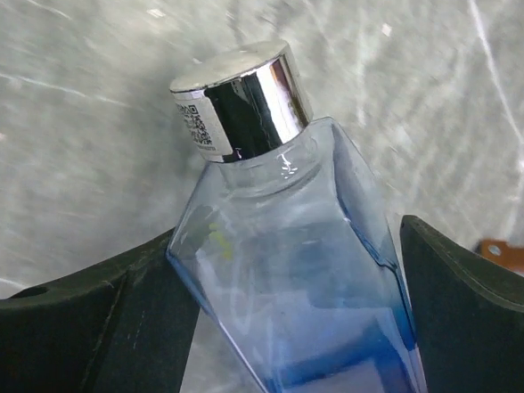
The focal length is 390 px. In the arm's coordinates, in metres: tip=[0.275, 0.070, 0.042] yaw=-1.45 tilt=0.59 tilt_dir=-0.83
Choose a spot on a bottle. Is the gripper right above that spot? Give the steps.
Bottle: at (282, 257)
Spot straight below the gripper: (304, 225)
Error right in the picture ≈ -0.022 m
Error up in the picture ≈ 0.019 m (measured parallel to the ground, though from here the point appears below the landing spot)
Picture right, in the arm's axes = (cos(yaw), sin(yaw)) = (cos(-1.45), sin(-1.45)) = (0.121, -0.993)
Picture up, in the arm's axes = (-sin(yaw), cos(yaw)) = (0.993, 0.121)
Move = error right × picture right + error up × picture up = -0.022 × (0.121, -0.993) + 0.019 × (0.993, 0.121) = (0.016, 0.024) m
Target = tip + move = (0.275, 0.070) + (0.016, 0.024) = (0.291, 0.094) m
Distance to move = √(0.016² + 0.024²) = 0.029 m
Lined up (within 0.02 m)? 0.029 ≥ 0.02, so no
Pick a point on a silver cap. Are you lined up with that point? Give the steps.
Silver cap: at (238, 94)
Spot straight below the gripper: (304, 225)
Error right in the picture ≈ -0.024 m
Error up in the picture ≈ 0.060 m
Picture right, in the arm's axes = (cos(yaw), sin(yaw)) = (cos(-1.45), sin(-1.45)) = (0.121, -0.993)
Picture up, in the arm's axes = (-sin(yaw), cos(yaw)) = (0.993, 0.121)
Move = error right × picture right + error up × picture up = -0.024 × (0.121, -0.993) + 0.060 × (0.993, 0.121) = (0.057, 0.031) m
Target = tip + move = (0.275, 0.070) + (0.057, 0.031) = (0.332, 0.101) m
Distance to move = √(0.057² + 0.031²) = 0.065 m
Lined up (within 0.02 m)? 0.065 ≥ 0.02, so no
